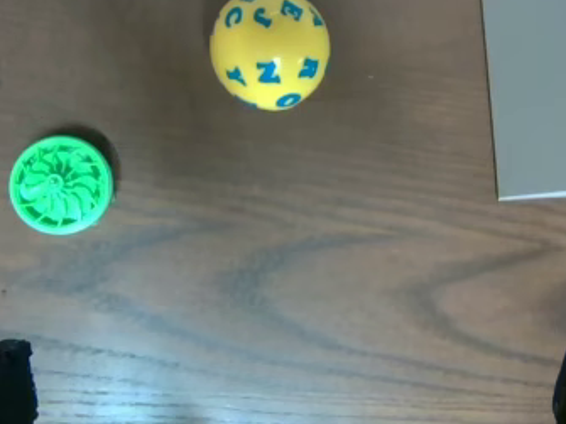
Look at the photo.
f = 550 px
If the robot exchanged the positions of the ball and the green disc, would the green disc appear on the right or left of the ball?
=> Right.
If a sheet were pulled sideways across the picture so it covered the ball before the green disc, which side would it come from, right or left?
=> Right.
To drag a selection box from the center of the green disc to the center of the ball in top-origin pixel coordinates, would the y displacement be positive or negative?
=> Negative.
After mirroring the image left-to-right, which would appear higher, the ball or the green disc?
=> The ball.
